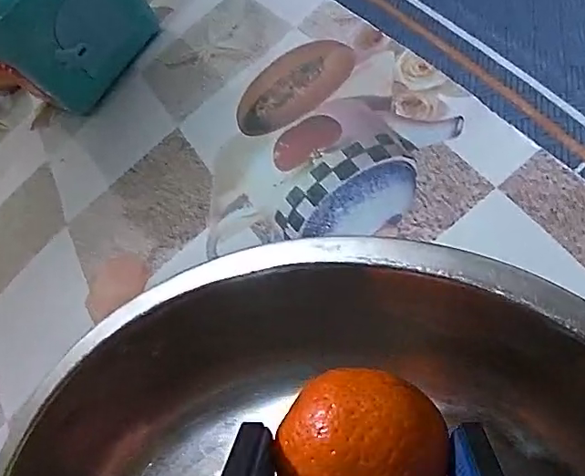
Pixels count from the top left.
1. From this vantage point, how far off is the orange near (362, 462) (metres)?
~0.106 metres
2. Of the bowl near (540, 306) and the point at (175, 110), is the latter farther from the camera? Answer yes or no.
Yes
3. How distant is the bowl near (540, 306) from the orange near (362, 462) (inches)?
~2.0 inches
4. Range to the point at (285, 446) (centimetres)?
~11.6 centimetres
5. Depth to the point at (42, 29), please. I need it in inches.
~9.2 inches
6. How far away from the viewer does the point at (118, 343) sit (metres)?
~0.158 metres
